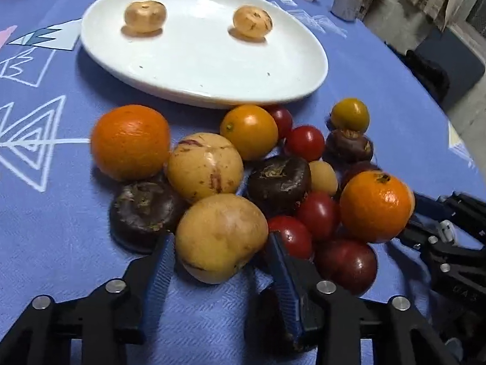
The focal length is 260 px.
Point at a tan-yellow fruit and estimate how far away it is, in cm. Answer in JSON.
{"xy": [218, 235], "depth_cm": 10.7}
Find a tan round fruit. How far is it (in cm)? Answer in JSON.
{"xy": [253, 22], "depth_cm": 25.0}
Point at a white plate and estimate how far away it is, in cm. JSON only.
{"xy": [192, 64], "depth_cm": 22.4}
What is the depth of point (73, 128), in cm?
16.4
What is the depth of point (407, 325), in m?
0.051
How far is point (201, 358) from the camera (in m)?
0.106
